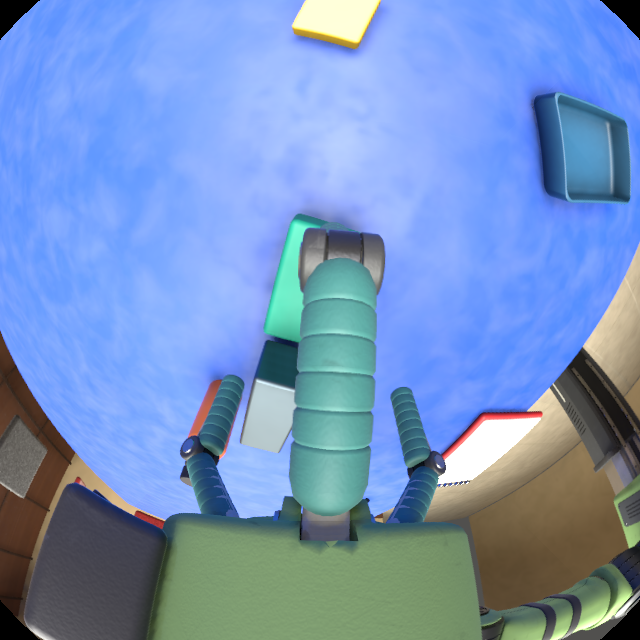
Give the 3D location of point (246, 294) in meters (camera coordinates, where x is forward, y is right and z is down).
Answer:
(0.204, -0.060, -0.021)

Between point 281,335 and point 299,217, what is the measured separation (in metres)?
0.087

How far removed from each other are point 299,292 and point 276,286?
1.6cm

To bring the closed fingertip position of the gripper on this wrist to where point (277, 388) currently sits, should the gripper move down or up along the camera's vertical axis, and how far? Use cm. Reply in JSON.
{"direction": "down", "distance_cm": 3.0}

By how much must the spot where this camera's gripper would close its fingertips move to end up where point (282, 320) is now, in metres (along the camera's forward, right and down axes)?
(0.053, -0.028, -0.015)

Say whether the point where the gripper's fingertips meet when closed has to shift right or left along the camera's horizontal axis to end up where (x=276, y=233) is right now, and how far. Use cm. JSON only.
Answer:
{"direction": "left", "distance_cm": 3.2}

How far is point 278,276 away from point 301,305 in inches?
1.02

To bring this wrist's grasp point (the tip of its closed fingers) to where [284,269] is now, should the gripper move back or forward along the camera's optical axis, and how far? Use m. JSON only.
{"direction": "forward", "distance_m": 0.032}

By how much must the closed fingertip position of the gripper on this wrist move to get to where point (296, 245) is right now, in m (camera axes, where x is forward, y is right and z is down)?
(0.023, -0.016, -0.061)

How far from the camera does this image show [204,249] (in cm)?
18.2

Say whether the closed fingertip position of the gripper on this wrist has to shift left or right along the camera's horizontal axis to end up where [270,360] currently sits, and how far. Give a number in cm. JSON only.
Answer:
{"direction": "left", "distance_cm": 3.6}

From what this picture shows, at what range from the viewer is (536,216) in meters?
0.152

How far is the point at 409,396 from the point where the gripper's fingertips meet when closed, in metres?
0.057

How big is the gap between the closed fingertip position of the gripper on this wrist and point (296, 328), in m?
0.060

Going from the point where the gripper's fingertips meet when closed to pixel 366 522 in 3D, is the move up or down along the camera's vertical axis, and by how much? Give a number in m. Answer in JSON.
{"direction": "down", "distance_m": 0.018}

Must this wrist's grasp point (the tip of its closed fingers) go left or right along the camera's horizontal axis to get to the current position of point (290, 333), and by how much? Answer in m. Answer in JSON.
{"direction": "left", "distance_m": 0.023}

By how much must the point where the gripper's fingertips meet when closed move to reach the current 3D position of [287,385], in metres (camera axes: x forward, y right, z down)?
(0.036, -0.023, 0.028)

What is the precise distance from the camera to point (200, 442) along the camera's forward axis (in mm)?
101

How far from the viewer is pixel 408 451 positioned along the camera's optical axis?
109mm

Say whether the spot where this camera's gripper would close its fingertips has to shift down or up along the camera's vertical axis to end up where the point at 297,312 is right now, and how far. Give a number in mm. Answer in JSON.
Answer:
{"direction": "up", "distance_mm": 21}
